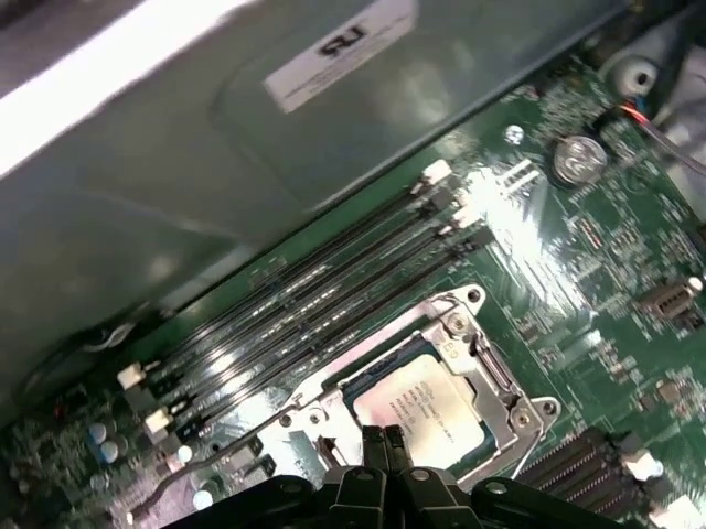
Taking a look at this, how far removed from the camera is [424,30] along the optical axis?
3.52 inches

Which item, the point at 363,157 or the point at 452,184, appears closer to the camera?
the point at 363,157

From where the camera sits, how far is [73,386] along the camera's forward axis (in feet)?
0.608

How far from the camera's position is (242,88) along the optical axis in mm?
70

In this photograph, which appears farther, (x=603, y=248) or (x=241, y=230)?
(x=603, y=248)

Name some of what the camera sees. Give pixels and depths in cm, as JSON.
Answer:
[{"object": "cpu cover", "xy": [469, 317], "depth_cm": 17.5}, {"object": "thin metal locking lever", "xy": [196, 464], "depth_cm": 18.2}]

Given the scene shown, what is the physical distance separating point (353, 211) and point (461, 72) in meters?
0.070

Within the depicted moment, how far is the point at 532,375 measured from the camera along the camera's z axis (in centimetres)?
17.9

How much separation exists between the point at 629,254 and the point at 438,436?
109 mm

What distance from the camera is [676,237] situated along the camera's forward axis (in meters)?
0.178

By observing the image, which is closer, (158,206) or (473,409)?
(158,206)

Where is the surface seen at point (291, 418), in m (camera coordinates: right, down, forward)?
(-0.026, 0.061, 0.180)

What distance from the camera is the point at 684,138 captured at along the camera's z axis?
0.639ft

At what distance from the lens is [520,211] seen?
18.1 centimetres

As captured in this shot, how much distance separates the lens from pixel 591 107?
0.181 m

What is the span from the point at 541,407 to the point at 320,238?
0.373 feet

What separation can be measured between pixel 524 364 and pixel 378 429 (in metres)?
0.071

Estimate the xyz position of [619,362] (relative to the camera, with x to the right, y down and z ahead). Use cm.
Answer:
(10.9, 3.8, 17.8)
